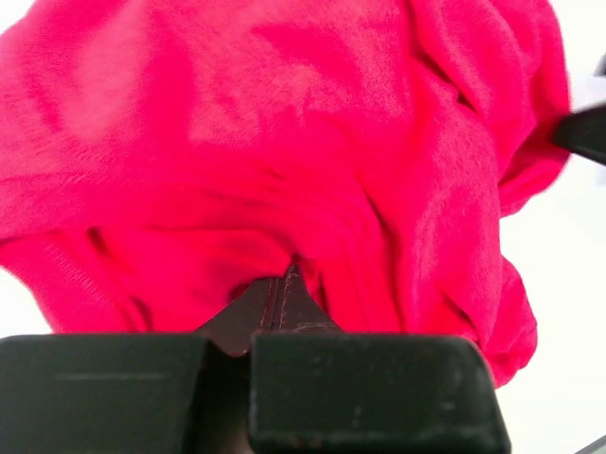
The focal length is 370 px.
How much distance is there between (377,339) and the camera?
0.114 feet

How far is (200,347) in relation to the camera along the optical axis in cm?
4.1

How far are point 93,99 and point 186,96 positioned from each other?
2.8 centimetres

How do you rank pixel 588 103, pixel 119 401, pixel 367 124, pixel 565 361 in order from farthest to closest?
pixel 565 361 > pixel 588 103 > pixel 367 124 > pixel 119 401

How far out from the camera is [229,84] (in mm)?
124

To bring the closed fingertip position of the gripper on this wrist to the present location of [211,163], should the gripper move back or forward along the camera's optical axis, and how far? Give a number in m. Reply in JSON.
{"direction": "back", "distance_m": 0.027}

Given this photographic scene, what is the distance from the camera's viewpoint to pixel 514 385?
26.4cm

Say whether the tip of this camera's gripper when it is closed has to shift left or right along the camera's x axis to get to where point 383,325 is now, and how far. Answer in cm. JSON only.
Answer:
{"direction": "right", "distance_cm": 4.3}

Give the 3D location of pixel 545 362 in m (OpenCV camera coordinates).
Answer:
(0.182, 0.096, 0.267)

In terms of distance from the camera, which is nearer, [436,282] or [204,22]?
[204,22]

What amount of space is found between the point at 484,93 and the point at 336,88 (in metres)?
0.063

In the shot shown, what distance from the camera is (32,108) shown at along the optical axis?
0.372ft

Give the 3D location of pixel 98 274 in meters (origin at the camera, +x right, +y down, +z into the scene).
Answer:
(-0.070, 0.016, 0.132)

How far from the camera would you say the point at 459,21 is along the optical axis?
13.9cm

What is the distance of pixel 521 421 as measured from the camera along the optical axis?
10.72 inches

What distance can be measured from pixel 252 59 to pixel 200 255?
7.0cm

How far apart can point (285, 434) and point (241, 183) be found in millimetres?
105

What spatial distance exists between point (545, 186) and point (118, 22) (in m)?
0.200

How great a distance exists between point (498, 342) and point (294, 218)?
13.6 centimetres

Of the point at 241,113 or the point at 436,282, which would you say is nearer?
the point at 241,113

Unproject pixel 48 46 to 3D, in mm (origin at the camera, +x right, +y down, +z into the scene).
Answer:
(-78, -58, 117)

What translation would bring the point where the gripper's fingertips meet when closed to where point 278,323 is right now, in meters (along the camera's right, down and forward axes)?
(0.001, 0.005, -0.063)

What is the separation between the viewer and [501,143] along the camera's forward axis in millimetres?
161

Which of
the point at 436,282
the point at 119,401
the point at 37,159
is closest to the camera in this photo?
the point at 119,401

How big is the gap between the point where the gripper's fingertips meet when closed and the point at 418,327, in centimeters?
6.5

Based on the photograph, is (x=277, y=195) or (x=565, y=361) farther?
(x=565, y=361)

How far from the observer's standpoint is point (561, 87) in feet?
0.569
